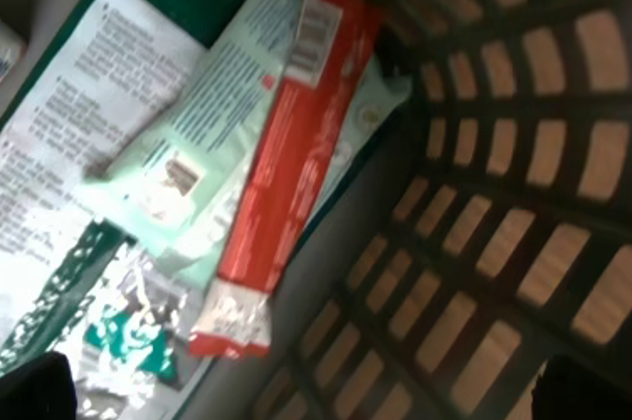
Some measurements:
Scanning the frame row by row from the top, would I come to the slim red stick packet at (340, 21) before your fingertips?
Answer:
Yes.
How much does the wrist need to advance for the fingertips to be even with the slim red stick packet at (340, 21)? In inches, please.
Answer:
Around 5.8 in to go.
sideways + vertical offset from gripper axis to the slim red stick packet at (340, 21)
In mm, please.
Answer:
Go 15 mm to the right and 38 mm up.
